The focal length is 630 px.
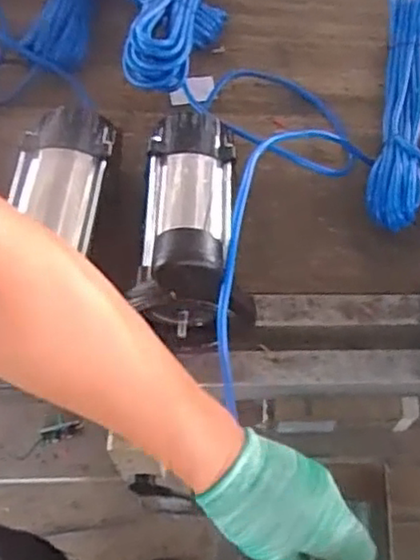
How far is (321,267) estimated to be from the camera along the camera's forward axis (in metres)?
0.686

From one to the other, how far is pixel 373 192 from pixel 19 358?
40.4 centimetres

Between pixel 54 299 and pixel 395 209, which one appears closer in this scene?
pixel 54 299

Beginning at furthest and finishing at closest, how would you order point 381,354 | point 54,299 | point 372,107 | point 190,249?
point 372,107
point 381,354
point 190,249
point 54,299

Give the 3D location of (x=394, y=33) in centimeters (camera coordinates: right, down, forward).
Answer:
(22.3, -29.8, 73.3)

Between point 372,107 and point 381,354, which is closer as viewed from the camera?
point 381,354

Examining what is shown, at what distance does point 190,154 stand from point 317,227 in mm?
166

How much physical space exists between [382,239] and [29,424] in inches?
40.67

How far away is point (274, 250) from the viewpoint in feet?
2.312

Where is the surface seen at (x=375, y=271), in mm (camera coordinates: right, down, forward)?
(183, -9, 673)

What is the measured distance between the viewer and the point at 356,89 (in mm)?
782

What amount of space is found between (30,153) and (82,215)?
0.245ft

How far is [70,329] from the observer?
411 millimetres

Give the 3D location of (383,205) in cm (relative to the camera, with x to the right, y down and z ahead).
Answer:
(18.7, -8.0, 65.5)

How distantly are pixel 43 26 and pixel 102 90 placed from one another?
137 millimetres

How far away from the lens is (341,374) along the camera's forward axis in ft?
2.024

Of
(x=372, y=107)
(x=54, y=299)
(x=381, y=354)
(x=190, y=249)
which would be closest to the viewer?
(x=54, y=299)

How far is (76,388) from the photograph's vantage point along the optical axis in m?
0.431

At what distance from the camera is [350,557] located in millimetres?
449

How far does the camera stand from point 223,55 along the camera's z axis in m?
0.809

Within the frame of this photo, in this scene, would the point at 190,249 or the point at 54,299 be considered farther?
the point at 190,249

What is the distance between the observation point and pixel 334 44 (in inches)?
32.35

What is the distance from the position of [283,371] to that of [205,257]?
0.588ft
